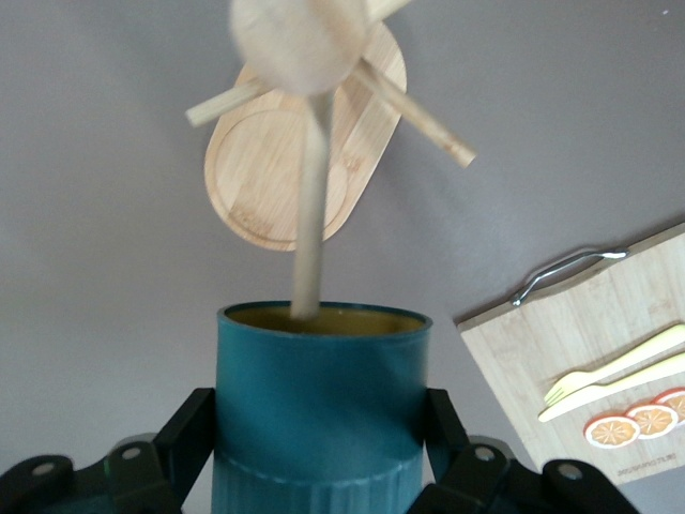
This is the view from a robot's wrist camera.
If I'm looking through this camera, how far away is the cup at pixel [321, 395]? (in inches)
4.3 inches.

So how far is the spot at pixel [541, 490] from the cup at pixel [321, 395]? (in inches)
2.3 inches.

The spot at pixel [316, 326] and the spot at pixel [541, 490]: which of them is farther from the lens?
The spot at pixel [316, 326].

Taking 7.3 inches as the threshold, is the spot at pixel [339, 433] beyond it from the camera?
No.

